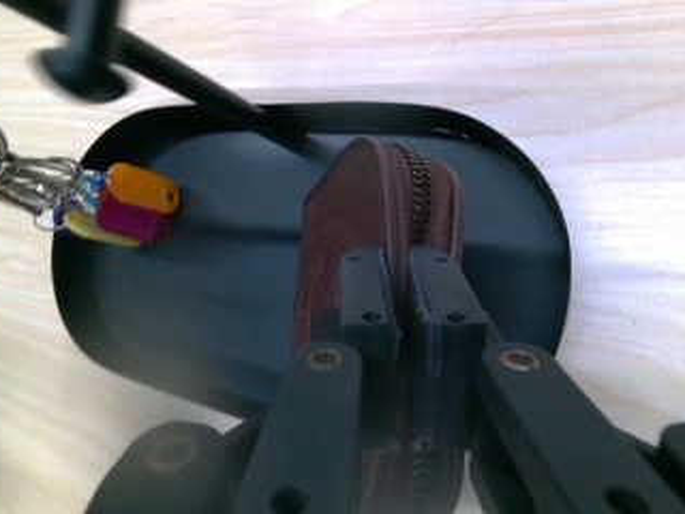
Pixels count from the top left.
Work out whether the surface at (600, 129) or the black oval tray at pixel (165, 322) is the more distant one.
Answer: the black oval tray at pixel (165, 322)
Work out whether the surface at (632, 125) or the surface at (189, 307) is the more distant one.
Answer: the surface at (189, 307)
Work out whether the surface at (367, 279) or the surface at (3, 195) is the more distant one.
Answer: the surface at (3, 195)
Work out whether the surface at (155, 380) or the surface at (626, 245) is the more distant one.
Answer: the surface at (155, 380)
